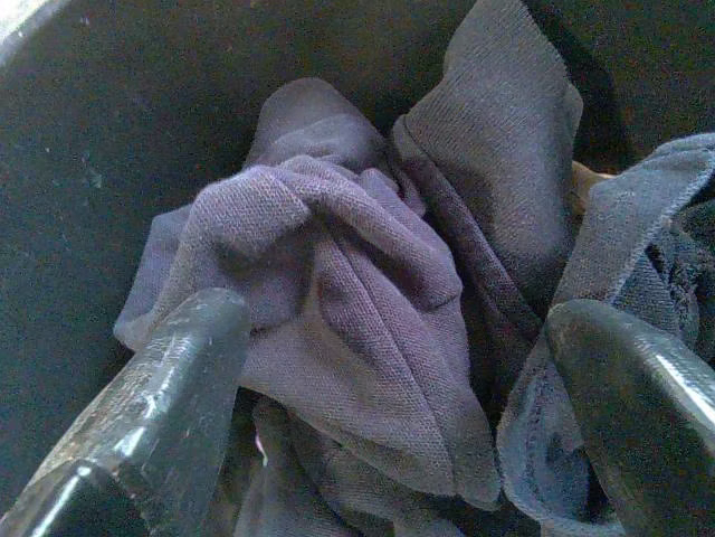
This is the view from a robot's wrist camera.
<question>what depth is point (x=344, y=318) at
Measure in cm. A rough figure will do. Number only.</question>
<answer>11</answer>
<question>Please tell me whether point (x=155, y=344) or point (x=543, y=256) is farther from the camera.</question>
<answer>point (x=543, y=256)</answer>
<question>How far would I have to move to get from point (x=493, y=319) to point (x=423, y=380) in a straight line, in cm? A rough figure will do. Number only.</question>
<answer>3</answer>
